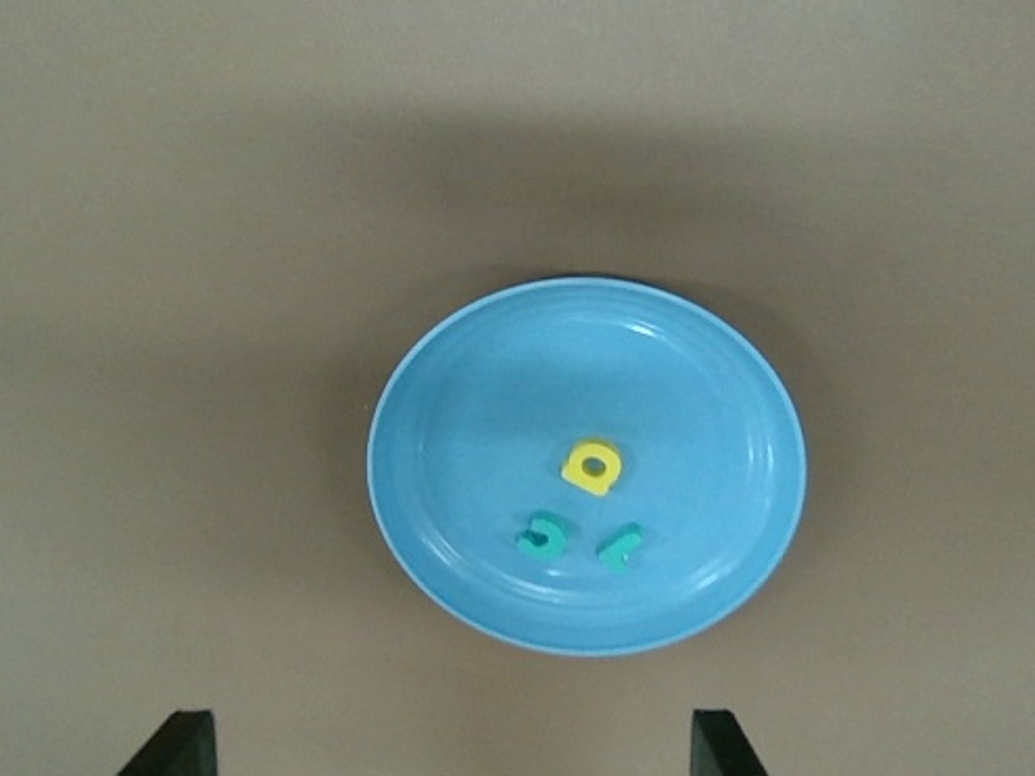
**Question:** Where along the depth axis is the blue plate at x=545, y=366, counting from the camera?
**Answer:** Around 36.4 centimetres.

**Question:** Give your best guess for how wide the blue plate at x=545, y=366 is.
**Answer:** Around 19.5 centimetres.

